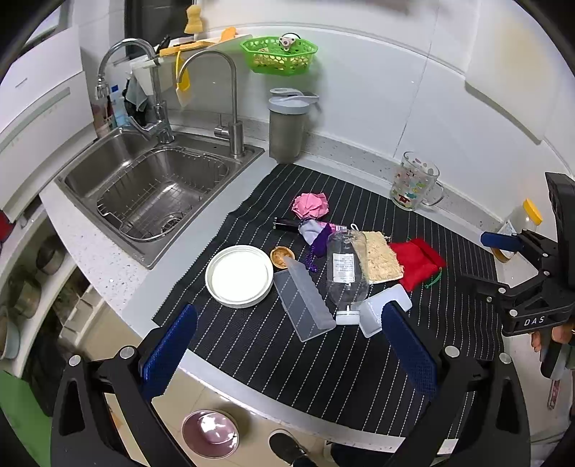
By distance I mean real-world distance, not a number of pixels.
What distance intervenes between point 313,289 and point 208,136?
1.806 feet

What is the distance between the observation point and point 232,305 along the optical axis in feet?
0.88

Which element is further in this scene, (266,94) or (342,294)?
(266,94)

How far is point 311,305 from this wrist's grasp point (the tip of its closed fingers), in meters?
0.13

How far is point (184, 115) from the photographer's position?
589 mm

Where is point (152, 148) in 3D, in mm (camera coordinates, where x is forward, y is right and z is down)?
(534, -417, -287)

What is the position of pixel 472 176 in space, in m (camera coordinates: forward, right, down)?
(0.372, 0.431, -0.156)

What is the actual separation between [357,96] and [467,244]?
1.390 feet

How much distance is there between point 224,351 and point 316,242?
199 mm

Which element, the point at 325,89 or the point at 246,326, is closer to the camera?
the point at 246,326

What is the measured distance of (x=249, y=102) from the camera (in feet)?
1.63

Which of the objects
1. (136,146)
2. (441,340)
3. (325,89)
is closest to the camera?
(441,340)

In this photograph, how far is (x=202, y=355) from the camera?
0.24 metres

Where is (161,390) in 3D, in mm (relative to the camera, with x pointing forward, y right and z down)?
(62, -51, 59)

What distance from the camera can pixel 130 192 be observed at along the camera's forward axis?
50.9 centimetres

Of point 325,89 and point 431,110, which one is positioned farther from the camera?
point 325,89

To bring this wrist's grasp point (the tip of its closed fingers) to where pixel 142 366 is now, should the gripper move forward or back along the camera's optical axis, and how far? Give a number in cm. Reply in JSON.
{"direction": "back", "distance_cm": 7.3}

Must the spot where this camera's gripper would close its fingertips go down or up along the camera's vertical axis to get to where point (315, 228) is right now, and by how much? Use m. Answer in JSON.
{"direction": "up", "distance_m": 0.057}

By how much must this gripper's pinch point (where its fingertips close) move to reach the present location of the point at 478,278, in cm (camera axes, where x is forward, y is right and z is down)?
(0.4, 16.0, -0.5)

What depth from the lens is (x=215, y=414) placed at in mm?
670

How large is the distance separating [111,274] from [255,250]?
262 mm

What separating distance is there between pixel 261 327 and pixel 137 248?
26.2 centimetres

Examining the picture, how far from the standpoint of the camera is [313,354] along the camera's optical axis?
256 millimetres

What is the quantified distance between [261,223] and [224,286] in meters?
0.13

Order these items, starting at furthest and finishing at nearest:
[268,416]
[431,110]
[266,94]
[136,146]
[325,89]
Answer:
1. [136,146]
2. [266,94]
3. [325,89]
4. [431,110]
5. [268,416]

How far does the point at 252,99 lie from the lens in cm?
48.7

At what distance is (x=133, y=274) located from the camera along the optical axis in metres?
0.29
